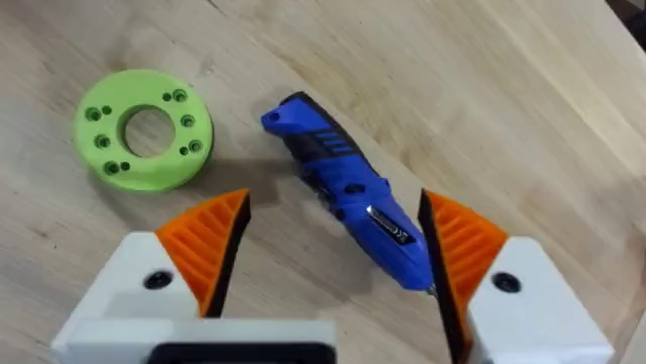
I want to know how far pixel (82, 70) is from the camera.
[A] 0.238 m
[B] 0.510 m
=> [A] 0.238 m
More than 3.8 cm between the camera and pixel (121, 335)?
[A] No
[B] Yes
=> [B] Yes
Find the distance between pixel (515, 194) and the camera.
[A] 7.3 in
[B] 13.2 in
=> [B] 13.2 in
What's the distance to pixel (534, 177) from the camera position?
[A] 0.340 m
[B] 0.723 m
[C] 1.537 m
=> [A] 0.340 m
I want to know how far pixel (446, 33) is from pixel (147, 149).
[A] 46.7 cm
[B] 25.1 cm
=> [B] 25.1 cm
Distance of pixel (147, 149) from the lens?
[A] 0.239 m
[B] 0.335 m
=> [A] 0.239 m
